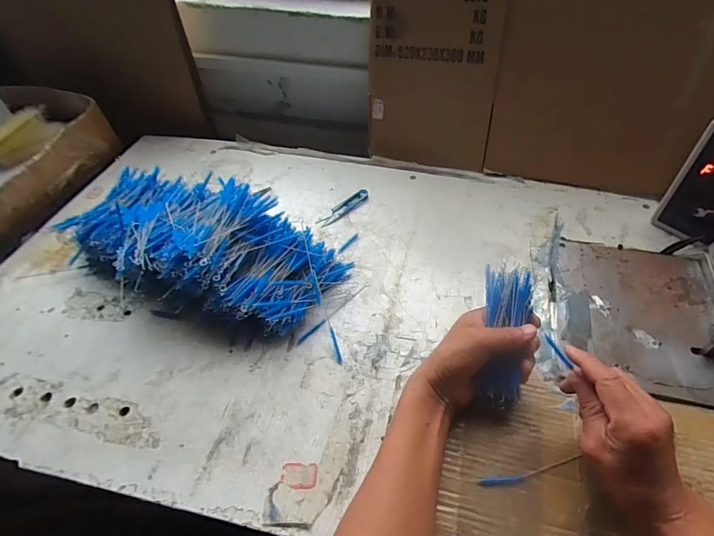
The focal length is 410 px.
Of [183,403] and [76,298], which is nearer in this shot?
[183,403]

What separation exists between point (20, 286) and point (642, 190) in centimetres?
100.1

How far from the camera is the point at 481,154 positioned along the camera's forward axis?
71.9 cm

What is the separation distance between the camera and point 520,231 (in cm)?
62.6

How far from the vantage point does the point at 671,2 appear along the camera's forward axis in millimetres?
545

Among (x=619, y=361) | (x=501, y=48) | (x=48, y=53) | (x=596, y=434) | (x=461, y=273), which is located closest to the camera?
(x=596, y=434)

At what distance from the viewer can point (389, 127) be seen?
0.765m

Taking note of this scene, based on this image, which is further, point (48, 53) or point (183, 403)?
point (48, 53)

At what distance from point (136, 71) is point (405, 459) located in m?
1.337

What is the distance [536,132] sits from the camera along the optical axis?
69.3 centimetres

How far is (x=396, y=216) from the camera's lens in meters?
0.671

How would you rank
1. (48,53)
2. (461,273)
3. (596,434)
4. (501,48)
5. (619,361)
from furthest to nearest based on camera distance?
(48,53)
(501,48)
(461,273)
(619,361)
(596,434)

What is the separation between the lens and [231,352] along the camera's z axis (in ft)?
1.713

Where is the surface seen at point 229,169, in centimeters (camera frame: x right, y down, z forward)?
(-23.3, -18.3, 78.0)

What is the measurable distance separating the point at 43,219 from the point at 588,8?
977 mm

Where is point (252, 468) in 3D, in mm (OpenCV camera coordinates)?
(-106, 207, 429)

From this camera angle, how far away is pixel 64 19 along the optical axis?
3.551ft

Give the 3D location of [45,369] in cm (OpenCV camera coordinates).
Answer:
(-37.6, 12.4, 52.9)

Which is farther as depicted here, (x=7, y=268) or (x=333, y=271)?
(x=7, y=268)

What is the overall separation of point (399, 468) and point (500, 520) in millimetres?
116

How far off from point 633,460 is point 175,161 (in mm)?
844

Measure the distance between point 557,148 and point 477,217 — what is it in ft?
0.694

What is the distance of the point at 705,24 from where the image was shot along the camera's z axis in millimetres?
539
